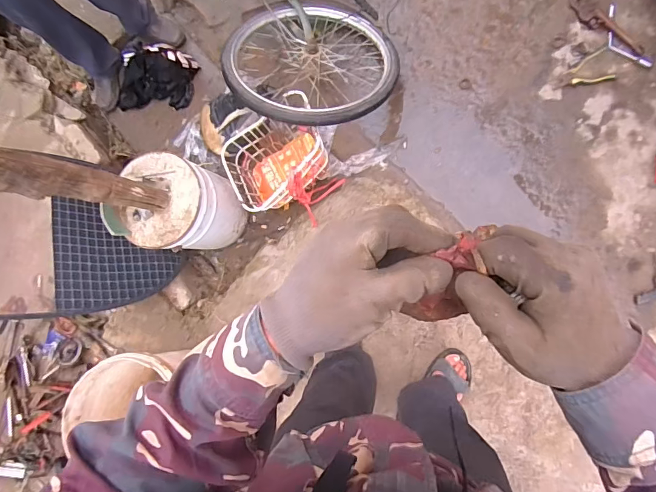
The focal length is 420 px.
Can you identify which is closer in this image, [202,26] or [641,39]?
[641,39]

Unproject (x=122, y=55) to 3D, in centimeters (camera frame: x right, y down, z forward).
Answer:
(-80.1, -74.4, 165.3)

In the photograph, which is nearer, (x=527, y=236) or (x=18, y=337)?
(x=527, y=236)

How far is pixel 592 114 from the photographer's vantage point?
1.35m

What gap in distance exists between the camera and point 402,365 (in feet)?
4.24

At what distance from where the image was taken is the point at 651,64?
1330 mm

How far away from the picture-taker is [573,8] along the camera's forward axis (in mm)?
1371

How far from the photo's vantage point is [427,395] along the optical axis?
115.3 centimetres

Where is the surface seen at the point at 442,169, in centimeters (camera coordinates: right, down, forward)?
(39.4, -26.3, 145.3)

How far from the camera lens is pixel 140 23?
157.9cm

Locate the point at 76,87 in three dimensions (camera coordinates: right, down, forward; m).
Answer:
(-1.034, -0.651, 1.739)

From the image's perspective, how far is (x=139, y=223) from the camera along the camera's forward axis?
1241 millimetres

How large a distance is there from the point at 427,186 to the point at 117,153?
1.19m

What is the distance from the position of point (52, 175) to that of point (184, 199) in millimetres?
404

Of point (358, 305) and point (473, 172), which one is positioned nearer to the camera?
point (358, 305)

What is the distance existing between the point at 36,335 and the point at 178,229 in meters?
0.69

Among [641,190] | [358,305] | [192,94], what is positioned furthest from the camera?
[192,94]

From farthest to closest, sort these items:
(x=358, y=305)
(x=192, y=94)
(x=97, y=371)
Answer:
1. (x=192, y=94)
2. (x=97, y=371)
3. (x=358, y=305)

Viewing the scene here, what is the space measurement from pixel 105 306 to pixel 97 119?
901mm

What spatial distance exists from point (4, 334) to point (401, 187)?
4.721 ft

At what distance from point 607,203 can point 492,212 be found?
1.163 ft

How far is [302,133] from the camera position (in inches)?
58.59

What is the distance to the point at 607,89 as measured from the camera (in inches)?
53.30
